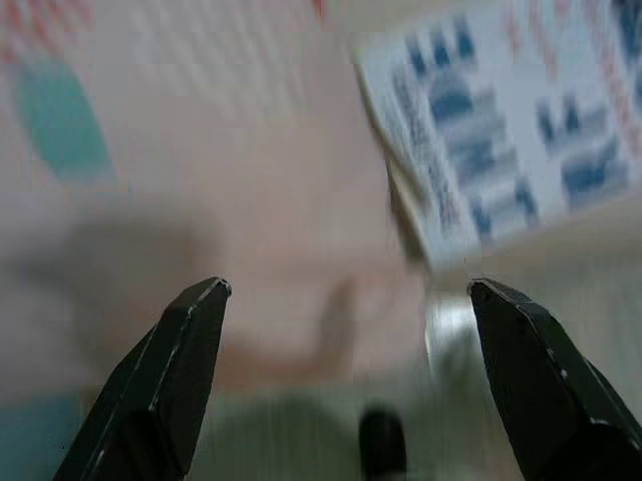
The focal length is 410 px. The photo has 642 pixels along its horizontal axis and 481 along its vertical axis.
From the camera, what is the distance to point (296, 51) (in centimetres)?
18.7

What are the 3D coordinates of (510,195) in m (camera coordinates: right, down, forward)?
(0.122, -0.028, 0.261)

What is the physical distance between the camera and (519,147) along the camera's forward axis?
261 mm

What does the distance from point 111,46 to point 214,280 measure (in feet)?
0.35

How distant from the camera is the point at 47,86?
149 mm

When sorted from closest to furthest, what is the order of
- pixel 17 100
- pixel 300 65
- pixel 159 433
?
pixel 159 433 → pixel 17 100 → pixel 300 65

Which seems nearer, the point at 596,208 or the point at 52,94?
the point at 52,94

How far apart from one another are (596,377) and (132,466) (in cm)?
8.0

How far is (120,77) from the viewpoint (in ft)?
0.51

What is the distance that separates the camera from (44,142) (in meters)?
0.15

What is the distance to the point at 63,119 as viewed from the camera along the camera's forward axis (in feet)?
0.49

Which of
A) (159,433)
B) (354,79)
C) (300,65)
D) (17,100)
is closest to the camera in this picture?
(159,433)

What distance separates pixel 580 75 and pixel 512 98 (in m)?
0.05

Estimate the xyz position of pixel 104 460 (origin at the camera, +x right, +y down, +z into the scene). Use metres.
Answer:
(-0.032, 0.033, 0.061)

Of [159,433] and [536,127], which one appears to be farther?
[536,127]

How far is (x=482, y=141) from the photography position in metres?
0.26

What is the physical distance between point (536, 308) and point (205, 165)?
0.415 ft

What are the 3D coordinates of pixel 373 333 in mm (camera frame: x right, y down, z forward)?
(26, 47, 202)

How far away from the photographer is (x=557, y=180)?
0.26 m

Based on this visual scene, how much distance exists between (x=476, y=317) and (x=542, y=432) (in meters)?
0.04

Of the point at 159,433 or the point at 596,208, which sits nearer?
the point at 159,433

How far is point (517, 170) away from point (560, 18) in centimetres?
10.3

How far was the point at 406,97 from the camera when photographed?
0.26 m
